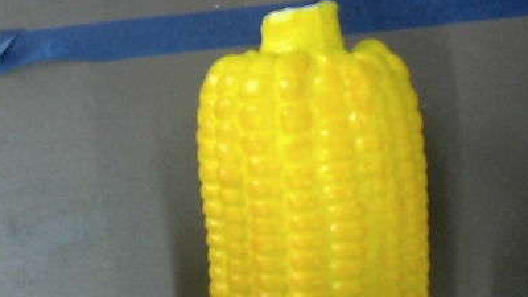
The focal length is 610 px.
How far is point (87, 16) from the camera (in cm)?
16.1
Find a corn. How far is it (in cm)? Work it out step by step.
Position in the image: (312, 160)
Edges: (208, 250), (426, 241)
Size in the image = √((426 − 208)² + (250 − 241)²) = 218 px
Real size ≈ 4.8 cm
Depth = focal length × real size ÷ size in the image = 610 × 4.8 ÷ 218 = 13.4 cm
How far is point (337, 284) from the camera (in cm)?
12.6
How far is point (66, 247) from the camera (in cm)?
17.0
